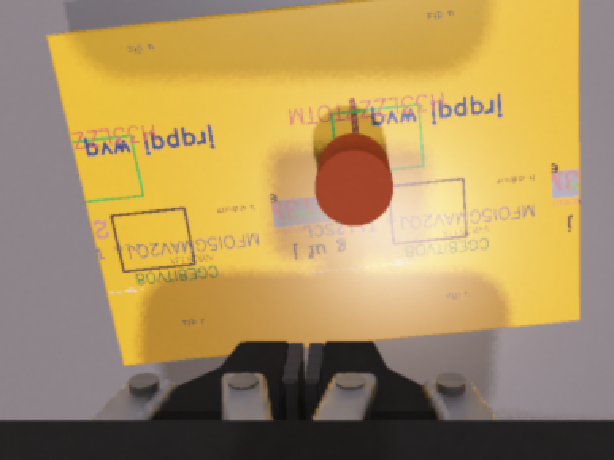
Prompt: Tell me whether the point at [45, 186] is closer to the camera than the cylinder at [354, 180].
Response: No.

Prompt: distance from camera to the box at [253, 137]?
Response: 28.1 centimetres.

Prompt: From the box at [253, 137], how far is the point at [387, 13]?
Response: 6.4 centimetres.

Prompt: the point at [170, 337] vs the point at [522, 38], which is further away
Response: The point at [170, 337].

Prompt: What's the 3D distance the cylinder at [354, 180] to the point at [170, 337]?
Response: 10.6 centimetres.

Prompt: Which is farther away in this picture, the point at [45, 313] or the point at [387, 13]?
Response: The point at [45, 313].

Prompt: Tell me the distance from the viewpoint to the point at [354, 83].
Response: 27.4 centimetres.

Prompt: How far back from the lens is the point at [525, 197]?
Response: 28.2 centimetres.

